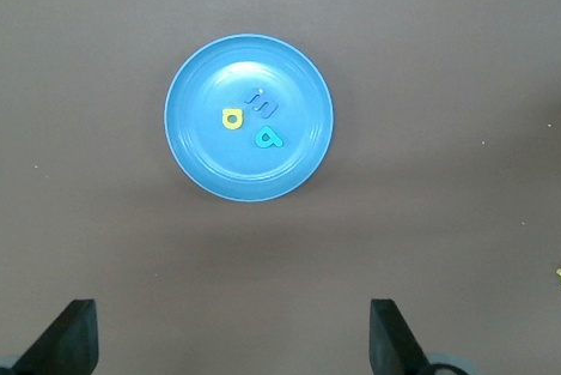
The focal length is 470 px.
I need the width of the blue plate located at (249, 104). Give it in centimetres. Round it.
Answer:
approximately 20 centimeters
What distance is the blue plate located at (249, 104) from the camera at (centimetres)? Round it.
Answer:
approximately 56 centimeters
